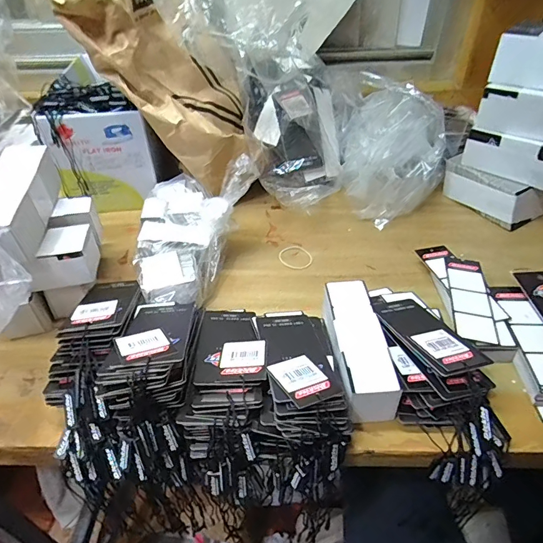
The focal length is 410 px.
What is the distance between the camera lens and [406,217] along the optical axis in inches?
21.37

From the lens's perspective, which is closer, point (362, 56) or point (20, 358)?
point (20, 358)

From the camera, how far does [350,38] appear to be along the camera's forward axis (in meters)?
0.735

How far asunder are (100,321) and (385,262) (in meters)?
0.315

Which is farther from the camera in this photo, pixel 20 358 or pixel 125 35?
pixel 125 35

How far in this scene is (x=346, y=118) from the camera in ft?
1.924

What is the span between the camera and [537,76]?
457 millimetres

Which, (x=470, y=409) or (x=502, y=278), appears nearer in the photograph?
(x=470, y=409)

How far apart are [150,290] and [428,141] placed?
37.1 cm

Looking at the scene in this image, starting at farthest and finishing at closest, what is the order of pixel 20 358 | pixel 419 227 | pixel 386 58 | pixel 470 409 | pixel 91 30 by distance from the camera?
pixel 386 58
pixel 419 227
pixel 91 30
pixel 20 358
pixel 470 409

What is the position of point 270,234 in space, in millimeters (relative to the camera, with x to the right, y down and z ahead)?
(-1, -47, 526)

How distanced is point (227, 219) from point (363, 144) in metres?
0.248

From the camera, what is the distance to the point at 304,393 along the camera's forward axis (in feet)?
0.932

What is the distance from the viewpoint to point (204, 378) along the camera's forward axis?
0.302 m

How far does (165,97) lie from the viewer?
49.4 cm

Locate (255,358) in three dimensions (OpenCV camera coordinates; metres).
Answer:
(-0.012, 0.069, 0.320)

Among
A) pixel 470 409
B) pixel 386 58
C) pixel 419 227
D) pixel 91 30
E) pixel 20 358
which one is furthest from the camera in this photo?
pixel 386 58

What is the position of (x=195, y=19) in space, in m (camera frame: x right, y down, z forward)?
(-0.085, -0.279, 0.463)

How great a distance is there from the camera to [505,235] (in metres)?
0.504

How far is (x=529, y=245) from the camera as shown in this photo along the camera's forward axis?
1.607 ft

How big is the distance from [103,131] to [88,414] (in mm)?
346

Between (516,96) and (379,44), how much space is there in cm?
35.7

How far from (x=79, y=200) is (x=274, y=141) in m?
0.272
